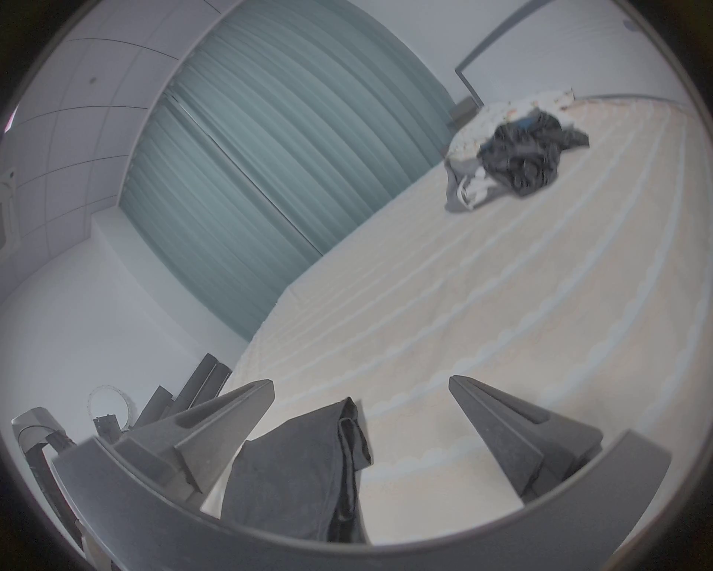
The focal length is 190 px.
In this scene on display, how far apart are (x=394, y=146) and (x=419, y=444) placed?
169.2cm

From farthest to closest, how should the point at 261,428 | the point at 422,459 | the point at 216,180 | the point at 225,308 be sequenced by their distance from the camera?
the point at 225,308 > the point at 216,180 > the point at 261,428 > the point at 422,459

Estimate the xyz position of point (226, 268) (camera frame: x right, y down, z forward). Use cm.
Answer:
(-137.2, -18.5, 179.6)

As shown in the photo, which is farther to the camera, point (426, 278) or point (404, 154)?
point (404, 154)

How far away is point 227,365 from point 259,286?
1061 mm

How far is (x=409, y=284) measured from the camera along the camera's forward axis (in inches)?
14.69

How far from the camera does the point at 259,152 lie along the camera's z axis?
1.288 metres

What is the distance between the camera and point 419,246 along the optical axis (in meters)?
0.458

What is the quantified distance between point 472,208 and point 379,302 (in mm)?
310

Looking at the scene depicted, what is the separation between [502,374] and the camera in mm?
148

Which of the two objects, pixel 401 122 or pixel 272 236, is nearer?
pixel 401 122

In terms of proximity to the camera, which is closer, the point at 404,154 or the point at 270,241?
the point at 404,154

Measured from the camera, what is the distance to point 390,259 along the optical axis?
1.729 feet

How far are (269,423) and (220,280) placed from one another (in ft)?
6.732

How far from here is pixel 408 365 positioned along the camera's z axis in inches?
9.38

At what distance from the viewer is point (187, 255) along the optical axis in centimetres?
171.6

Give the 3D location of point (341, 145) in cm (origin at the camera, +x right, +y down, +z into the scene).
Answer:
(-10.9, -108.6, 128.1)

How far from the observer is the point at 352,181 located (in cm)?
142.2

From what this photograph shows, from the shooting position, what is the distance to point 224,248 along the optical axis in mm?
1686

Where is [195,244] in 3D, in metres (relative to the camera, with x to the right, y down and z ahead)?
(-1.712, -0.449, 1.663)

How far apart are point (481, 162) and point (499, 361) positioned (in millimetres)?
434

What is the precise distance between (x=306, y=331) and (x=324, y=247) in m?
1.244

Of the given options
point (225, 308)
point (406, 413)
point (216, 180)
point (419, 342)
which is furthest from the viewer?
point (225, 308)
